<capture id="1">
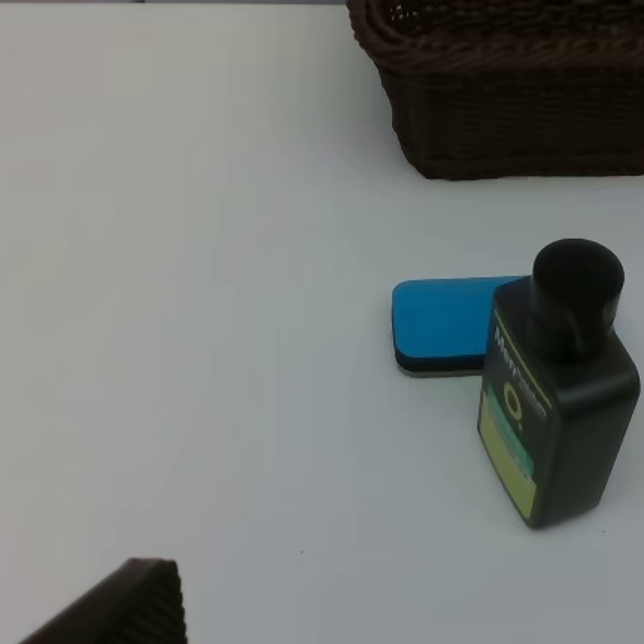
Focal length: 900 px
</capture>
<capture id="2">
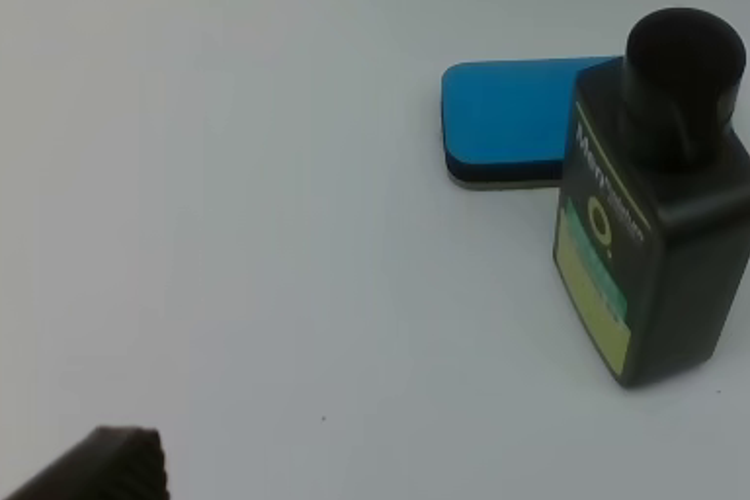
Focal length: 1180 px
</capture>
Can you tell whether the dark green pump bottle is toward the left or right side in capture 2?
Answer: Right
